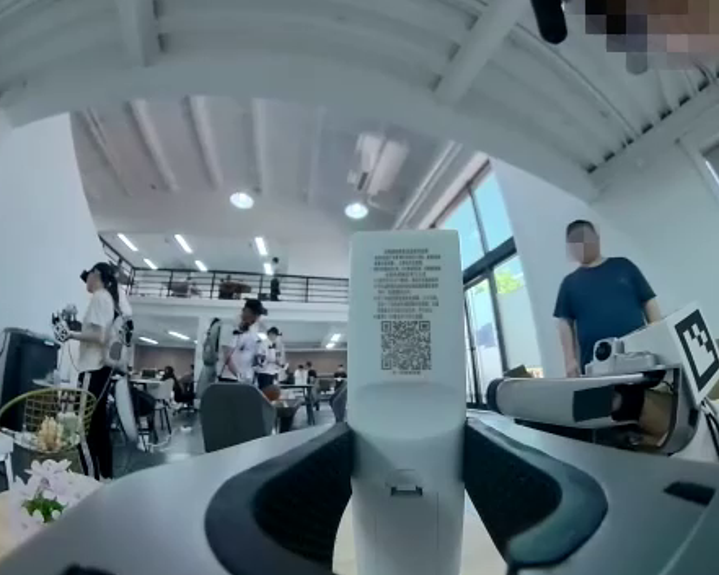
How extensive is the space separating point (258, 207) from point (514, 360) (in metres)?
7.140

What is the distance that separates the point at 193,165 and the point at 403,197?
211.55 inches

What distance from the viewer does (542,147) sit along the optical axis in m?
1.642

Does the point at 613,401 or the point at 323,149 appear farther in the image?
the point at 323,149

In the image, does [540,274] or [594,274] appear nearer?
[594,274]

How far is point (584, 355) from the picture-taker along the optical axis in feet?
3.246

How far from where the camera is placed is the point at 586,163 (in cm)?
171.4

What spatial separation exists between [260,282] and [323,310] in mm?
1956

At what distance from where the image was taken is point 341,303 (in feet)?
22.175

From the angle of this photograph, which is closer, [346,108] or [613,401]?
[613,401]

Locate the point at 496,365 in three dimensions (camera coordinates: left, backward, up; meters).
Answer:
(-2.245, -3.558, -1.304)

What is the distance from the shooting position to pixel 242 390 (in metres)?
1.267

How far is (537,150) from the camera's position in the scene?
160.8 centimetres

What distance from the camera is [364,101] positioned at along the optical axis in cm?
130.9

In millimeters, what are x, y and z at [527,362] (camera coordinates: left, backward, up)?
(-2379, -2923, -1076)

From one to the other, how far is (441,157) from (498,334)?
140.19 inches

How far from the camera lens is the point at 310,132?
4898mm
